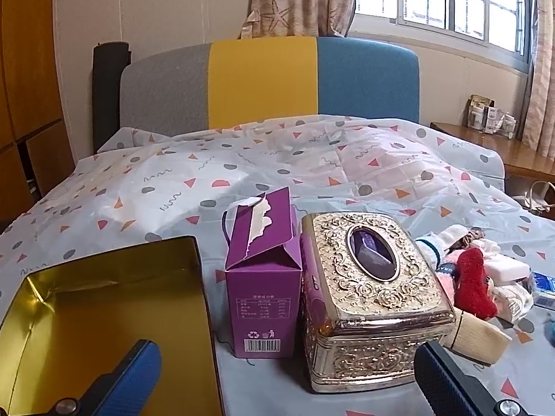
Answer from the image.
The gold tissue box at 373,298 gets reached by a sideways scan starting at the image centre if the scan goes which way, left or right? Answer in JSON.
Answer:
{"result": "right"}
Scanning this image right to left, as in Arabic, would you reach the gold tray at 73,318 after or before the centre? Answer in JSON.
Answer:
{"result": "after"}
